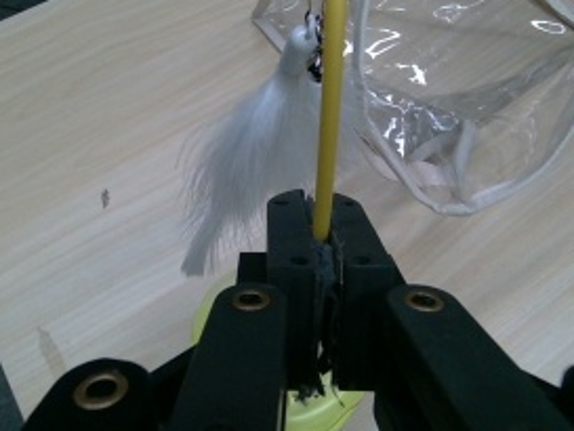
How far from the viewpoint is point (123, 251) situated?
33.1 cm

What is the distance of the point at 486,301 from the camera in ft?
1.080

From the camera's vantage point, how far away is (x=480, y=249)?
1.129 feet

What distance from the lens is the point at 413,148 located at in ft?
1.202

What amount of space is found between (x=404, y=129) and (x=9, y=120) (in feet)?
1.071

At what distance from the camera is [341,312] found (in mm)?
86

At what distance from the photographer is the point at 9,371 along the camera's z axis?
0.296 m

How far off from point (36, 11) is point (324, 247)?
0.446 meters

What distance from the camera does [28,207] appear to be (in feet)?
1.116

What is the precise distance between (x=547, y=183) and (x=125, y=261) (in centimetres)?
33.2

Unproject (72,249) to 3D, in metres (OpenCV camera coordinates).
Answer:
(-0.158, 0.025, 0.330)

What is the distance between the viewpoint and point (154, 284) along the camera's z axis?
32.2cm

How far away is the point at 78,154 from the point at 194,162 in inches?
3.69

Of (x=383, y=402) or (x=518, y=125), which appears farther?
(x=518, y=125)

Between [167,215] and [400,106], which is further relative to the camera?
[400,106]

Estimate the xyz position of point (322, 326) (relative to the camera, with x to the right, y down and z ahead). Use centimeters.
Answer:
(0.7, 2.2, 9.0)
